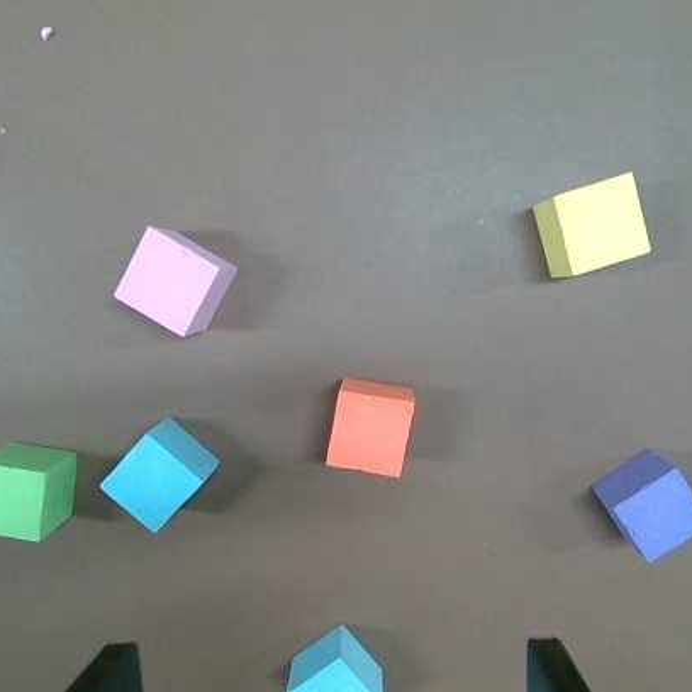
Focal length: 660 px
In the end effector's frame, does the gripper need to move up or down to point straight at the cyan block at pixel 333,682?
Down
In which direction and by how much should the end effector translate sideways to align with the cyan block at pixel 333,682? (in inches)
Left: 1.0 in
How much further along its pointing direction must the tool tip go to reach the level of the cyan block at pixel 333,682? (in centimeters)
37.5 cm
